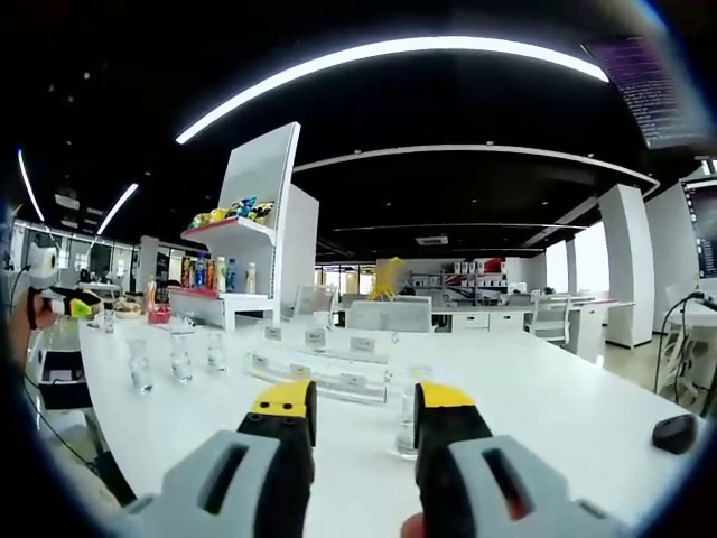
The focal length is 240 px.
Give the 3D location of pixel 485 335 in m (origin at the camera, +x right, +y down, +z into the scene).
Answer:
(0.546, 0.306, 0.972)

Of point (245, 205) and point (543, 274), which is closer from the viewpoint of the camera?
point (245, 205)

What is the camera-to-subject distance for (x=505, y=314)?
2.15 meters

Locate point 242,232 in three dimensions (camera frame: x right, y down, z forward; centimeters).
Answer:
(-67.8, -20.1, 114.2)

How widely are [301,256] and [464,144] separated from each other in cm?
287.5

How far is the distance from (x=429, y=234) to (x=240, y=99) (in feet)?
15.79

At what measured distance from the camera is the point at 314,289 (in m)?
2.23

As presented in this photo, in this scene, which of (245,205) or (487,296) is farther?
(487,296)

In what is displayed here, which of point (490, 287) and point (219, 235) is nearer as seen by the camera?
point (219, 235)

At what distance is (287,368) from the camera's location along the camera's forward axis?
0.44 meters

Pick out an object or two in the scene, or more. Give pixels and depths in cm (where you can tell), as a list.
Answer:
- rack (325, 372): 42.5 cm
- black box (62, 392)
- black mouse (672, 432)

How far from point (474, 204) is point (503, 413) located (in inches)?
176.80

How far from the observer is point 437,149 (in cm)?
260.2

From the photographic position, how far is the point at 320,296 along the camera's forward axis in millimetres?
2296

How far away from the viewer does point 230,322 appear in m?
0.94

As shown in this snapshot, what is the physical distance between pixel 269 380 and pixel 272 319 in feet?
2.93

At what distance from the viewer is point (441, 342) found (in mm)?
903

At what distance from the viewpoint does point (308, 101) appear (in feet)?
6.79
